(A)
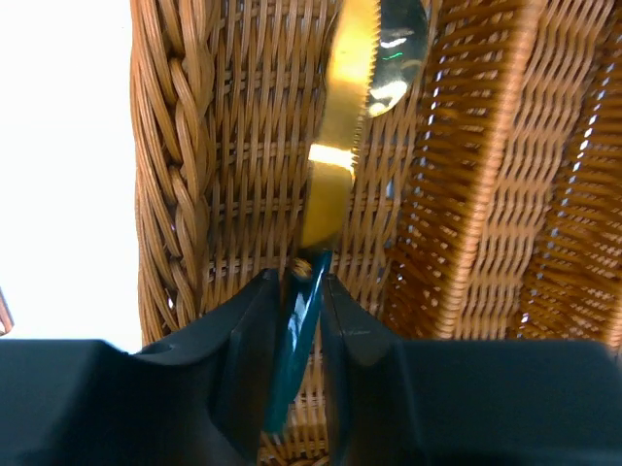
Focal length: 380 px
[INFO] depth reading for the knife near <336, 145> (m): 0.128
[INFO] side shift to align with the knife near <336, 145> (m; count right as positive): 0.014
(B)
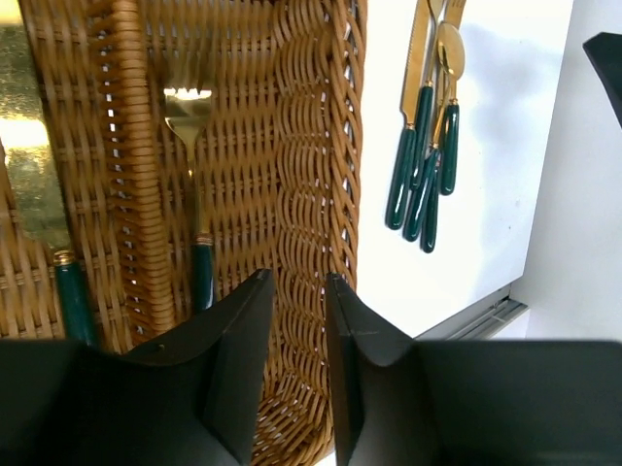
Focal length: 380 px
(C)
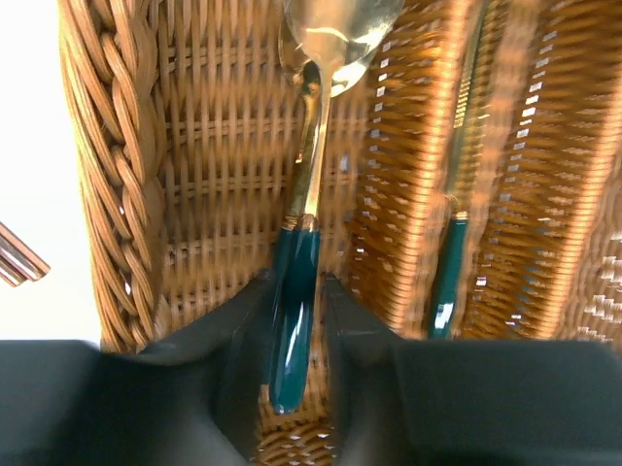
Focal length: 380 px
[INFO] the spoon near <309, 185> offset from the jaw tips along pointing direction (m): 0.029
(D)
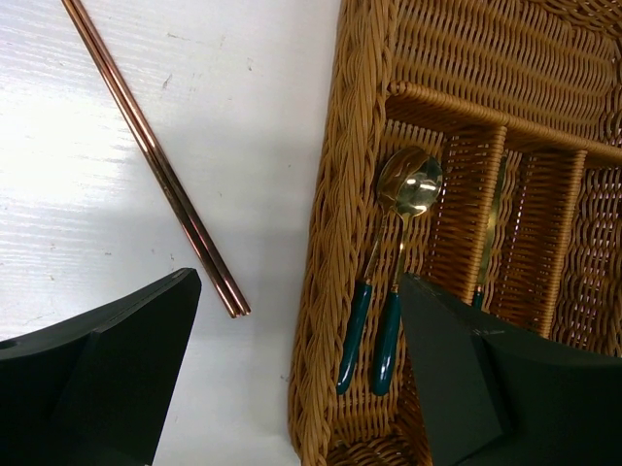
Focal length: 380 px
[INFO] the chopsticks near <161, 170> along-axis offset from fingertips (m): 0.086
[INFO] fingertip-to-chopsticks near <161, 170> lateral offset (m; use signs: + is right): -0.081
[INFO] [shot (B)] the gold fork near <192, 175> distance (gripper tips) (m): 0.086
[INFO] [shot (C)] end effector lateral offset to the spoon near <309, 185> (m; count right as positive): 0.005
